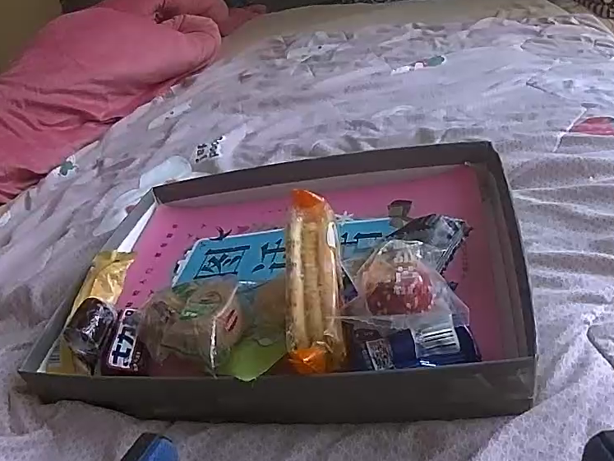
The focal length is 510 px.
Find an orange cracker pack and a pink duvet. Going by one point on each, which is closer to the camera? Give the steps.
Orange cracker pack: pixel (311, 284), depth ≈ 23.2 cm
Pink duvet: pixel (20, 137), depth ≈ 62.8 cm
Depths: 23.2 < 62.8
Answer: orange cracker pack
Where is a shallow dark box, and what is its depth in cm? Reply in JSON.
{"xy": [307, 395], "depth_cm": 22.5}
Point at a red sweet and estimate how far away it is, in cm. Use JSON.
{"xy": [403, 284], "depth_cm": 22.3}
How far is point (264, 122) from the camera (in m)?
0.595
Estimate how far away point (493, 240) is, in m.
0.312
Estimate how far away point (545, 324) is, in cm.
26.4
